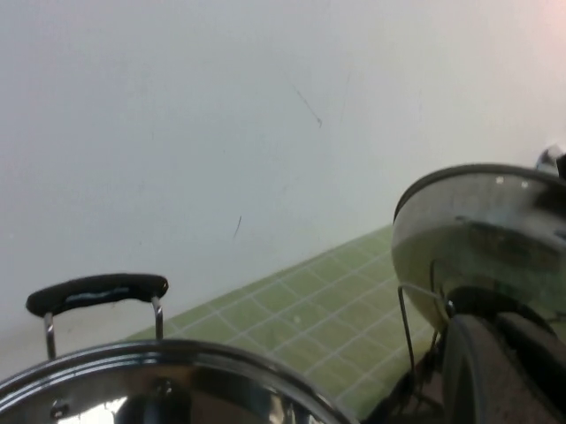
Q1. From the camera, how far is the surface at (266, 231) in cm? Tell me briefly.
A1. 60.3 cm, roughly.

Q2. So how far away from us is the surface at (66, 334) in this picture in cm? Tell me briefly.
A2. 47.7 cm.

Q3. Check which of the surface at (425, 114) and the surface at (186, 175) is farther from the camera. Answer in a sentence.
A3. It would be the surface at (425, 114).

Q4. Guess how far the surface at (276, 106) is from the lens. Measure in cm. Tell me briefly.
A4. About 53.0 cm from the camera.

